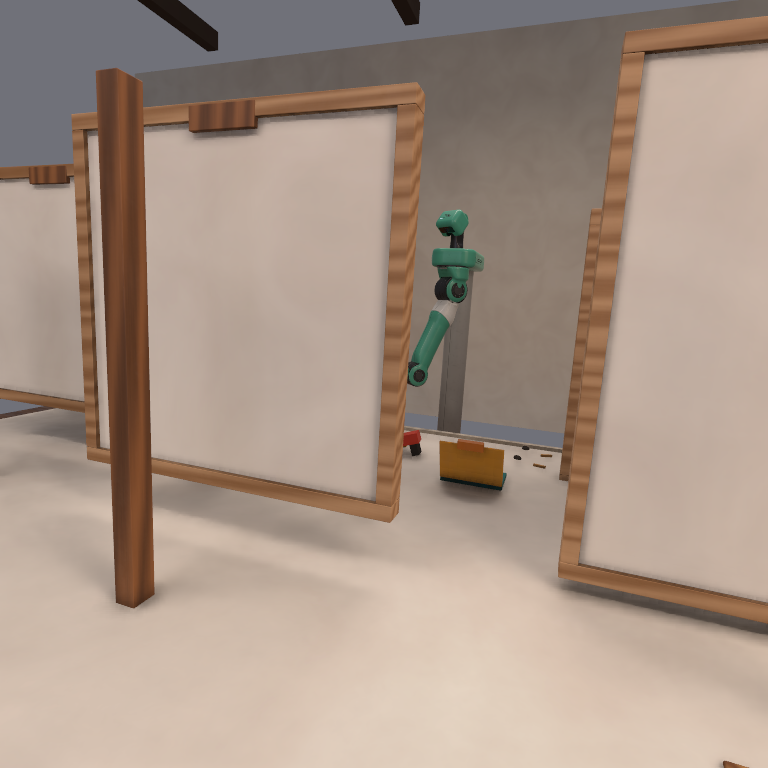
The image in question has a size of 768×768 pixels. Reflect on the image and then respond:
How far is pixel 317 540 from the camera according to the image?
3.883ft

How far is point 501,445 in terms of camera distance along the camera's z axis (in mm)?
2081

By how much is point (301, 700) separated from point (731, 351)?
906 mm

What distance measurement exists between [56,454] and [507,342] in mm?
4704

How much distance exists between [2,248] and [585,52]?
545.4cm

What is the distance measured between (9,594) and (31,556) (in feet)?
0.466

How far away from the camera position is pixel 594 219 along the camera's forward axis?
1.552 m

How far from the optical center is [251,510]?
1326 millimetres

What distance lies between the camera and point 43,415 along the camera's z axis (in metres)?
2.145

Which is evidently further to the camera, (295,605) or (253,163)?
(253,163)

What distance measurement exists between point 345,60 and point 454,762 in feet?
21.933

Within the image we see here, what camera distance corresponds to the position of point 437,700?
72.7 cm

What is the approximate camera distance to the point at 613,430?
957mm

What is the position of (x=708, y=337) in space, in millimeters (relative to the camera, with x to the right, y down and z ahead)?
(577, -83, 883)

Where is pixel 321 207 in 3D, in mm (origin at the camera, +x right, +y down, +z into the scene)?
(-122, -344, 968)

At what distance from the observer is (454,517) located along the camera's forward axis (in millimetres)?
1354

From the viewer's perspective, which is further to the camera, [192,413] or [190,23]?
[190,23]

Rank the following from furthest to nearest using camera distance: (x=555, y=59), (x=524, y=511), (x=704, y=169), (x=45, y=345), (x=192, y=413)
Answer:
(x=555, y=59) > (x=45, y=345) > (x=524, y=511) > (x=192, y=413) > (x=704, y=169)

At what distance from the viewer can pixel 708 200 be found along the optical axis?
33.65 inches

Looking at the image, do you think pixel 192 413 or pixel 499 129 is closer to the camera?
pixel 192 413

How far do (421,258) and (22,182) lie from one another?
4.572 meters

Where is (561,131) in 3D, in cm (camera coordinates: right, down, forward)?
(182.9, -260.3, 512.1)

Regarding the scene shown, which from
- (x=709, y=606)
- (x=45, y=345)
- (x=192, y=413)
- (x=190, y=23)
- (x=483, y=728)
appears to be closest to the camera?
(x=483, y=728)
